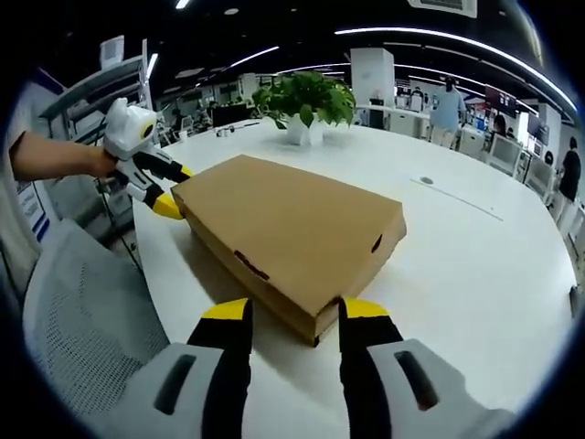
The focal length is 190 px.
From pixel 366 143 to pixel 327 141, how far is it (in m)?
0.162

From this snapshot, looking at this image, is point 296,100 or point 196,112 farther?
point 196,112

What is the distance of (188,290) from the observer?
21.6 centimetres

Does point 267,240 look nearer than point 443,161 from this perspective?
Yes

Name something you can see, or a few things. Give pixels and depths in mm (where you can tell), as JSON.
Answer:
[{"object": "grey mesh chair", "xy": [82, 321]}, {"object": "potted green plant", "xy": [307, 105], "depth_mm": 527}, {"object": "white table", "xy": [475, 256]}, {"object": "closed brown cardboard shoe box", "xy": [292, 229], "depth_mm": 158}]

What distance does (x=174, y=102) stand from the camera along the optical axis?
4.792 metres

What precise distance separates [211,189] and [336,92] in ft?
1.727

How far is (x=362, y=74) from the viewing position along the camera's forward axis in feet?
13.523

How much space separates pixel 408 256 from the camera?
0.770 ft

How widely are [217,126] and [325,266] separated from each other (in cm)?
307.9

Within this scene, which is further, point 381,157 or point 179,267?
point 381,157

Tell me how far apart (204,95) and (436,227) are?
23.935 ft

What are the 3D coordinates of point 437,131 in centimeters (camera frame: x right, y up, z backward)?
(191.4, 112.6, -185.6)

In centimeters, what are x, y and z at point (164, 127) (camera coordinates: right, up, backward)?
(-360.0, 246.7, -409.8)

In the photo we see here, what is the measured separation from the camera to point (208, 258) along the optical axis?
0.868ft

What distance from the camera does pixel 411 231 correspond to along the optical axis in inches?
10.78

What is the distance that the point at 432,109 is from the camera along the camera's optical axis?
1.775 m

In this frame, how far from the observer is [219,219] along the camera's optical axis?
0.180m
